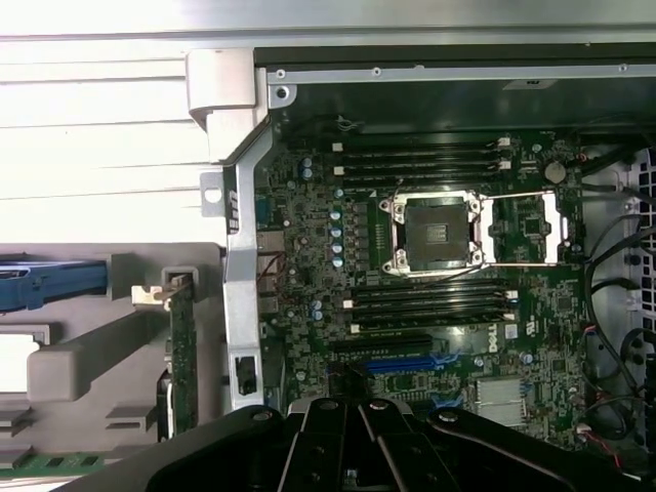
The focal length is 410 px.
From the camera, the motherboard near (306, 235) is more distant than the gpu near (181, 359) by 4.9 cm.
From the camera, point (628, 158) is more distant than point (306, 131) by 6.0 cm.
Comparing point (296, 450) and point (115, 419), the more distant object is point (115, 419).
From the look of it, point (591, 215) is 38.8 cm from the camera.
Point (45, 341) sits 34.7 cm from the camera.
Point (75, 216) sits 36.5 cm from the camera.
